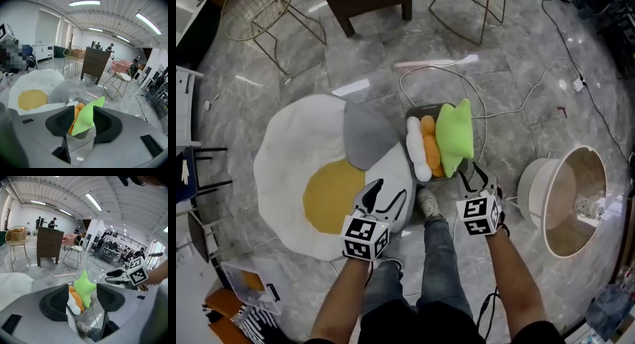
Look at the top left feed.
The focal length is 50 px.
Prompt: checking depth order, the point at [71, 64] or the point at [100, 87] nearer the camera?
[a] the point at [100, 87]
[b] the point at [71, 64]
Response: a

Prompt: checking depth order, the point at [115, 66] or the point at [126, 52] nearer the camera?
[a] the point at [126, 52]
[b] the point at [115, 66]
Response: b

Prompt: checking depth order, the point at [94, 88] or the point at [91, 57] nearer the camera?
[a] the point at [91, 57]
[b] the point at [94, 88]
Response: a

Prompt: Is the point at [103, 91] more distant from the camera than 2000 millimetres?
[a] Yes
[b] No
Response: b

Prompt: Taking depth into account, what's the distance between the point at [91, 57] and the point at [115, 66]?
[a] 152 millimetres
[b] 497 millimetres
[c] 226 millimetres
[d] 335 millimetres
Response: b

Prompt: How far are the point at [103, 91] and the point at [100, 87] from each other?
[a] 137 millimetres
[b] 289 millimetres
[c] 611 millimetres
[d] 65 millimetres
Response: a

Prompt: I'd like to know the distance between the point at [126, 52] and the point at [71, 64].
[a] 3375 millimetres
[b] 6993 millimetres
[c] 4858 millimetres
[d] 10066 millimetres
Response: c

